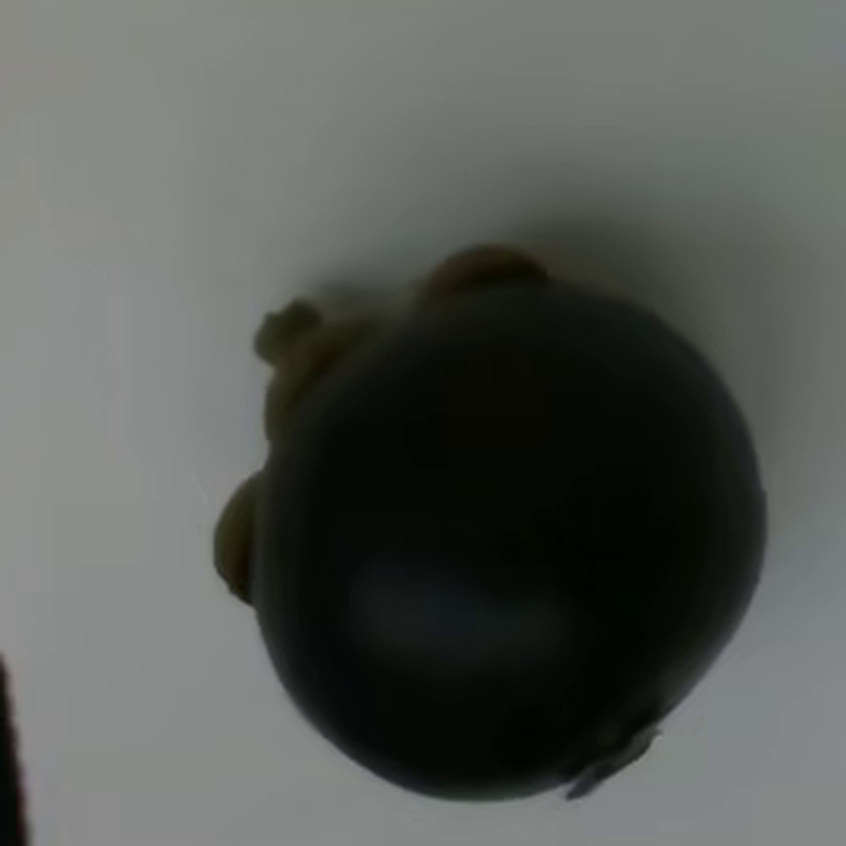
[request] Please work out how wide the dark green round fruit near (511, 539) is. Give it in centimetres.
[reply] Approximately 6 cm
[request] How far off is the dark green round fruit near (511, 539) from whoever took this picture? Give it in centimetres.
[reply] Approximately 21 cm
